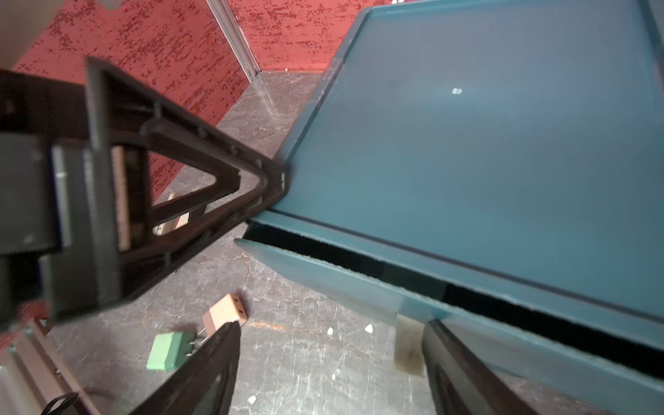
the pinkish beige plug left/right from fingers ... left by 13.7 cm
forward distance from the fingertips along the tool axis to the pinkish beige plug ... 15.5 cm
